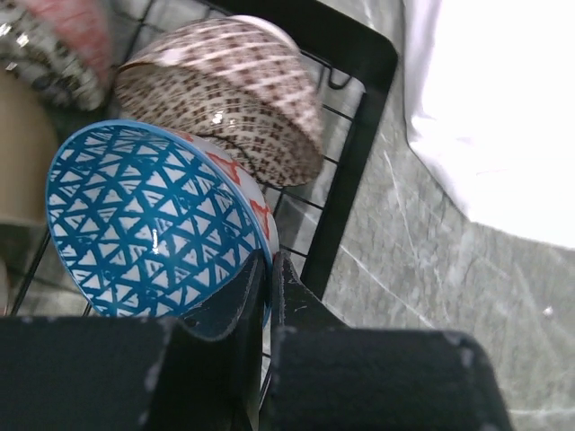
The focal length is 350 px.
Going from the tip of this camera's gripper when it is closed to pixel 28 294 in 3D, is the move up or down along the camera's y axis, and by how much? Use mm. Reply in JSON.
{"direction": "down", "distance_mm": 33}

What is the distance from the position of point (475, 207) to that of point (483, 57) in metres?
0.130

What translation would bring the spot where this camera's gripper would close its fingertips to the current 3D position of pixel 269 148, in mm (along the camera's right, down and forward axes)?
(-3, -54, 35)

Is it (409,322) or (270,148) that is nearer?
(270,148)

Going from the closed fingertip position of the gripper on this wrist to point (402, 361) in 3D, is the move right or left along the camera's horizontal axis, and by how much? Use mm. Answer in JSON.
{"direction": "right", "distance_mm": 16}

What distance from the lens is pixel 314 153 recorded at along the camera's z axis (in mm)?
178

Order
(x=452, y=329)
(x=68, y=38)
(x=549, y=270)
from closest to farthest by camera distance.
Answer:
(x=68, y=38) < (x=452, y=329) < (x=549, y=270)

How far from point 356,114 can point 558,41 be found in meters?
0.223

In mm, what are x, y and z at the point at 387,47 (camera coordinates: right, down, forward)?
(64, -107, 219)

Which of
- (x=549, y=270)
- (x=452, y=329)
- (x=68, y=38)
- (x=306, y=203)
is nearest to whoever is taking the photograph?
(x=68, y=38)

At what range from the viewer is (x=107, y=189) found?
0.556 ft

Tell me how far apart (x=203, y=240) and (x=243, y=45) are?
0.094 meters

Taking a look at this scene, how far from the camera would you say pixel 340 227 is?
20.6 centimetres

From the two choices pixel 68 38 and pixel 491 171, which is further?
pixel 491 171

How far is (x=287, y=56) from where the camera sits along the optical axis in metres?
0.163

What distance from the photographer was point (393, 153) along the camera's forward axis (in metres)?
0.290

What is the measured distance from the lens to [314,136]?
6.55 inches

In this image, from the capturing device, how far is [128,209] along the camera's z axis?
0.585ft

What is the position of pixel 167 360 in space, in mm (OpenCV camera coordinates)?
(-12, 14, 34)

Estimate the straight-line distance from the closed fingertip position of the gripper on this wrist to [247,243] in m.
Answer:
0.024

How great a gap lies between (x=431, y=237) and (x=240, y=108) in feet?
0.665

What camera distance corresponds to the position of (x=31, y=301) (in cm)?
22.8

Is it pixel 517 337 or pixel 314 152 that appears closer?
pixel 314 152

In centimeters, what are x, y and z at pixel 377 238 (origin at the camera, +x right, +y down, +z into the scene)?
(7.3, 1.7, 28.2)

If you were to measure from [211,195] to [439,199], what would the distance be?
0.681 feet

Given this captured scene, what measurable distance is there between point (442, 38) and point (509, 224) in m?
0.165

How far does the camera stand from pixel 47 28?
0.146 m
